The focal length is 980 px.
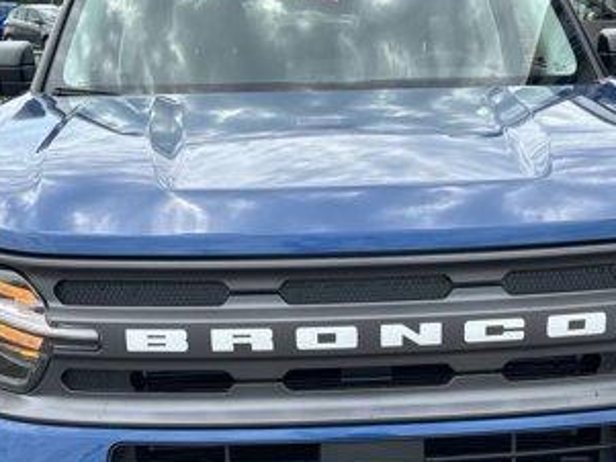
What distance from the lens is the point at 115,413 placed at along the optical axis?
68.6 inches

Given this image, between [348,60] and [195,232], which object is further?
[348,60]

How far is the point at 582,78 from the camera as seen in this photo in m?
2.99

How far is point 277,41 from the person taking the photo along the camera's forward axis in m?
3.07

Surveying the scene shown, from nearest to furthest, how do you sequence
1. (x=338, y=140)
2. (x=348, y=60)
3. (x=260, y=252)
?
(x=260, y=252), (x=338, y=140), (x=348, y=60)

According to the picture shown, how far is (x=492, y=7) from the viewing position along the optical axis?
3.24 metres

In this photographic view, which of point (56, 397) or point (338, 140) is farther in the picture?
point (338, 140)

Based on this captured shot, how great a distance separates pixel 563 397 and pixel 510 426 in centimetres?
11

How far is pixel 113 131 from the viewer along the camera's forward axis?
7.62 feet

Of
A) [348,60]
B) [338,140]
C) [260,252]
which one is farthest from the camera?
[348,60]

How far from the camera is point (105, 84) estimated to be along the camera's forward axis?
9.80ft

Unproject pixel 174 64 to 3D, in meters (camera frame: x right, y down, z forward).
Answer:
(-0.40, -0.50, 3.02)

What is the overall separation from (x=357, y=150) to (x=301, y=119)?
35 cm

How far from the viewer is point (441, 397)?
5.72 ft

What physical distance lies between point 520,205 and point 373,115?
2.28 feet

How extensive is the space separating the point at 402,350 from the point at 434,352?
6cm

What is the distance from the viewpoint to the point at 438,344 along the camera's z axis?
1.73m

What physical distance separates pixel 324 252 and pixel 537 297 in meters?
0.39

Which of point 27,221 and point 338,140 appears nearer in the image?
point 27,221

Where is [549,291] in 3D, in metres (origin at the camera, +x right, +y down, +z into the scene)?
(0.44, 0.11, 1.76)

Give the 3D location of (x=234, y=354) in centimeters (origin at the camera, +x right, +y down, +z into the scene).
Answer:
(-13, 22, 173)

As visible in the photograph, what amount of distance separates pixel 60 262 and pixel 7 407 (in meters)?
0.29

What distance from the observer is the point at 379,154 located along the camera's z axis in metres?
2.03
